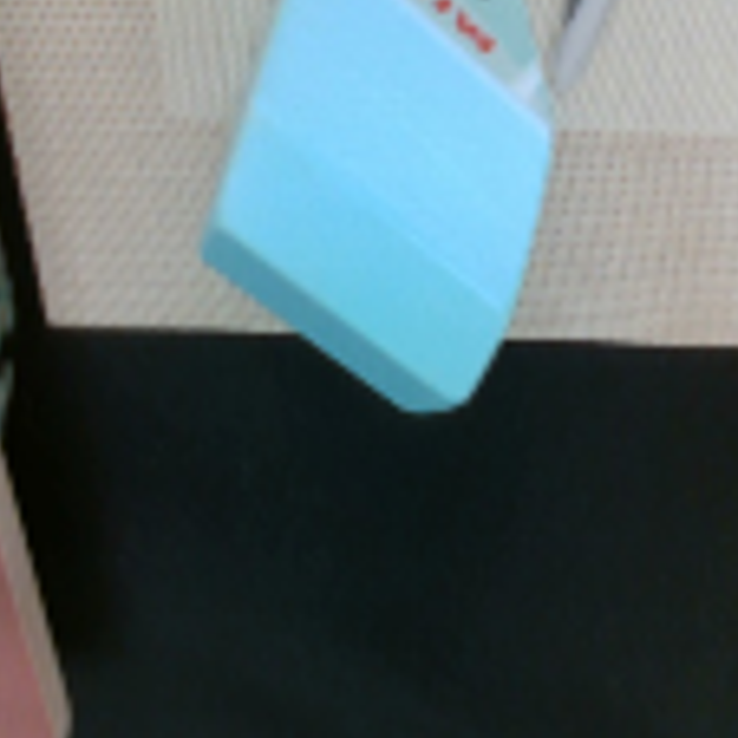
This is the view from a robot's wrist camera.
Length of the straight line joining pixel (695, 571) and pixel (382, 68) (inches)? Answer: 6.6 inches
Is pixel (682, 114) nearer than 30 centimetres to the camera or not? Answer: yes
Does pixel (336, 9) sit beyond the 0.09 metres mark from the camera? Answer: yes
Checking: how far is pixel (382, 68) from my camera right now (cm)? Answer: 13.5 centimetres
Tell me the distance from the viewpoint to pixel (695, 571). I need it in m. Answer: 0.244 metres
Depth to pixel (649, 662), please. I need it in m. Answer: 0.256 metres
